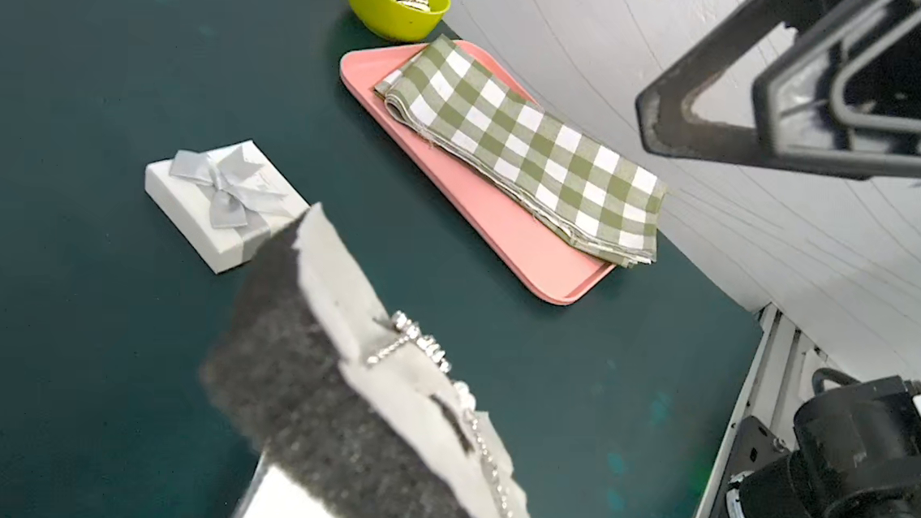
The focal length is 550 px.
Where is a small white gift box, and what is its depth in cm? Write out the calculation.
Pixel: (222, 191)
Edge pixels: (179, 228), (264, 156)
Apparent span = sqrt((264 - 179)^2 + (228 - 156)^2) = 111 px
Actual span: about 7.4 cm
Distance = focal length * actual span / apparent span = 550 * 7.4 / 111 = 36.7 cm
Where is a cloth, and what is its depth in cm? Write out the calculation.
Pixel: (591, 194)
Edge pixels: (400, 69), (656, 239)
Apparent span = sqrt((656 - 400)^2 + (239 - 69)^2) = 307 px
Actual span: about 29.8 cm
Distance = focal length * actual span / apparent span = 550 * 29.8 / 307 = 53.4 cm
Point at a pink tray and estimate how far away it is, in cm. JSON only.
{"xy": [557, 272], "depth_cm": 49.5}
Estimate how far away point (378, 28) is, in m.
0.565
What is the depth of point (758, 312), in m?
0.682
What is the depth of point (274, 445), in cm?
7.1
